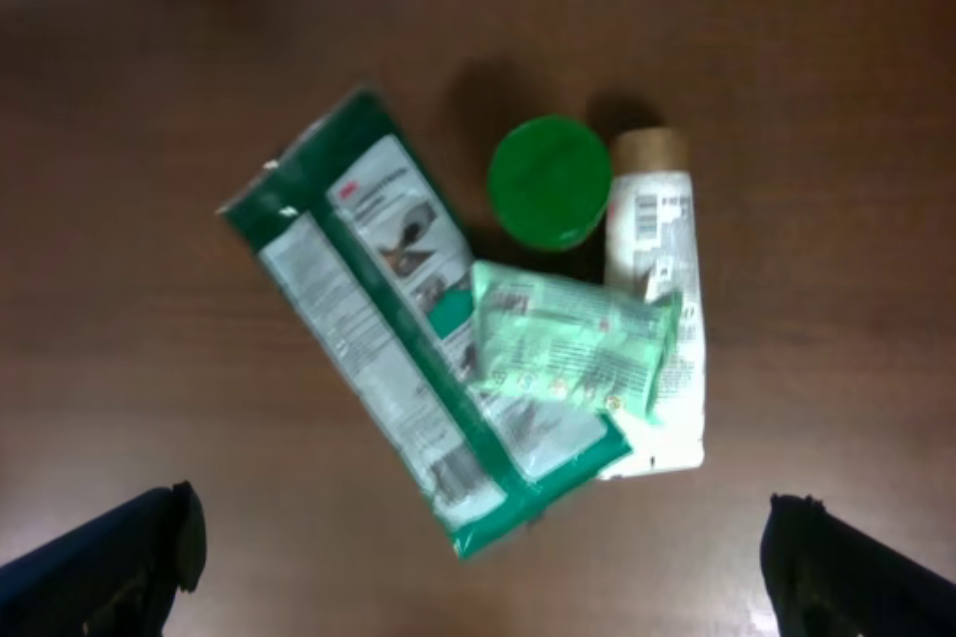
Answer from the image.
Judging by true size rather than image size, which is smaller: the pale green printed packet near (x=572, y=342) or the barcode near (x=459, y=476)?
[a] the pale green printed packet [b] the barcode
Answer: b
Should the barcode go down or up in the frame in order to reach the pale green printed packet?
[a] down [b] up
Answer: b
